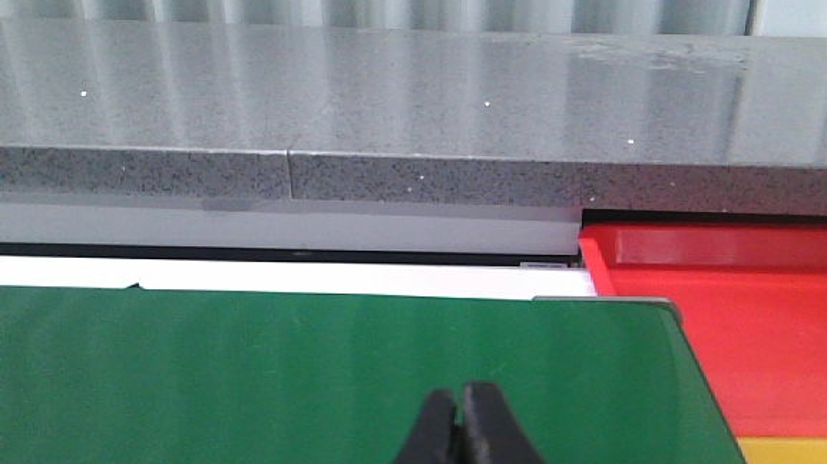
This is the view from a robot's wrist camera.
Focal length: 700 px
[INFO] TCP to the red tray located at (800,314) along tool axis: 34.1 cm
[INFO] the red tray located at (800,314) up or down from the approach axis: down
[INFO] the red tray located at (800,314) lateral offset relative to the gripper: right: 23.8 cm
